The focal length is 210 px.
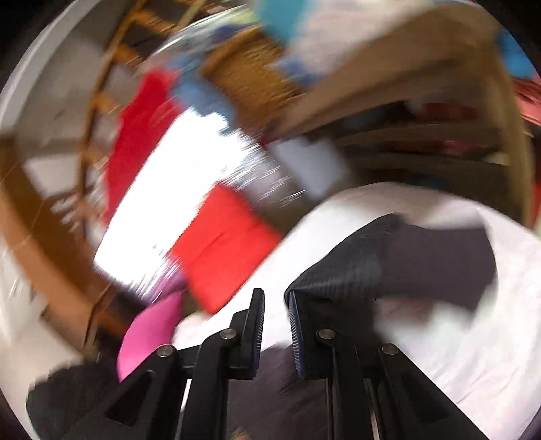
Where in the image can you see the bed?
(456, 338)

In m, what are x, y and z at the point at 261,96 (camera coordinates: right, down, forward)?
(-0.026, -0.295, 0.364)

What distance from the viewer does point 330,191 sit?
89.6 centimetres

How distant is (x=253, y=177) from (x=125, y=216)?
24.44 inches

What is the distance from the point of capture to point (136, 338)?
61.0cm

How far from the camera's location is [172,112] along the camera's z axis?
65.3cm

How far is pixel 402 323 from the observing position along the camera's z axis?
199 millimetres

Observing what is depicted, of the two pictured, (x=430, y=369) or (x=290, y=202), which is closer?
(x=430, y=369)

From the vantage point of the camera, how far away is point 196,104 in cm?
37.9

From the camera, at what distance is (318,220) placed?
1.898 ft

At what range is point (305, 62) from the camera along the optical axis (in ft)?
0.69

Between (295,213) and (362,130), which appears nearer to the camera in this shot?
(362,130)

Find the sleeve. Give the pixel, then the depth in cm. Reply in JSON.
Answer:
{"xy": [440, 261], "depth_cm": 17.7}

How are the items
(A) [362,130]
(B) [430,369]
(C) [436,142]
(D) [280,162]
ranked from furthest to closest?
(D) [280,162] → (A) [362,130] → (C) [436,142] → (B) [430,369]

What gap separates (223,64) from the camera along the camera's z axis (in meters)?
0.31

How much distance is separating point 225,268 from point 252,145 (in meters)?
0.48

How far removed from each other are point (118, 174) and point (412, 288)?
41.54 inches

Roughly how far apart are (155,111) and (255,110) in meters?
0.57

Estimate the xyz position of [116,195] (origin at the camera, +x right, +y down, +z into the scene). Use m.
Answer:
(-0.722, -0.197, 0.744)
